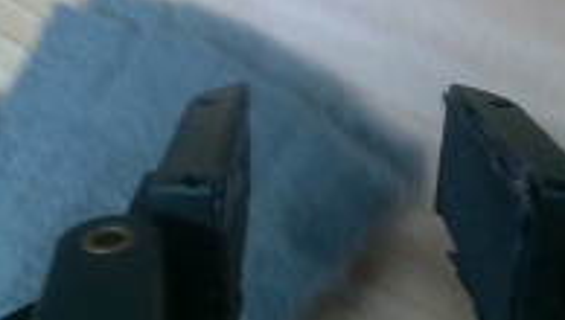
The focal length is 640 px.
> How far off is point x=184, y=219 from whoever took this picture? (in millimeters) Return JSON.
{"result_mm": 74}
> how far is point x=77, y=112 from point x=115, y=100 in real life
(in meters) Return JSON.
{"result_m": 0.01}
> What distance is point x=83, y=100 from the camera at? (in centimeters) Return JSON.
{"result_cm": 15}
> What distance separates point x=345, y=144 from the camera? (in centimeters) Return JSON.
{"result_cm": 13}
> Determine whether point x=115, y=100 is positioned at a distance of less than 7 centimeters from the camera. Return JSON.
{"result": false}
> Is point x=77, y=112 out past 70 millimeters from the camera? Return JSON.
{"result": true}
